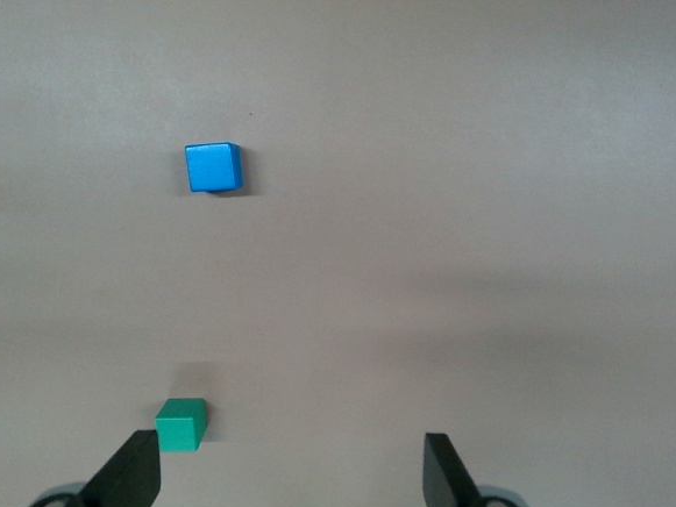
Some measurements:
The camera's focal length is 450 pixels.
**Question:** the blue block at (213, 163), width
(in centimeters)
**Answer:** 5.6 centimeters

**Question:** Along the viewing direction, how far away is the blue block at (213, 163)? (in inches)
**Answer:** 19.1 inches

